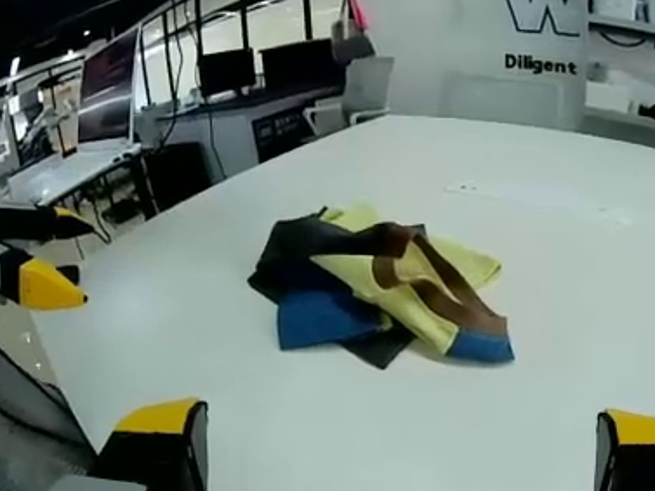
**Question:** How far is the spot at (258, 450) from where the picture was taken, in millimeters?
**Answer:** 221 mm

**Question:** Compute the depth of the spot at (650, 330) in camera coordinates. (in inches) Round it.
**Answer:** 9 in

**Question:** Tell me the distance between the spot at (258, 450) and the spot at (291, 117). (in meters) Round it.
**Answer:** 2.39 m

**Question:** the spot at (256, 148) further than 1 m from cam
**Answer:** yes

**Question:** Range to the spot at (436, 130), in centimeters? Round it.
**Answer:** 94 cm

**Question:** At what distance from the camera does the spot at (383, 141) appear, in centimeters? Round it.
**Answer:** 89 cm

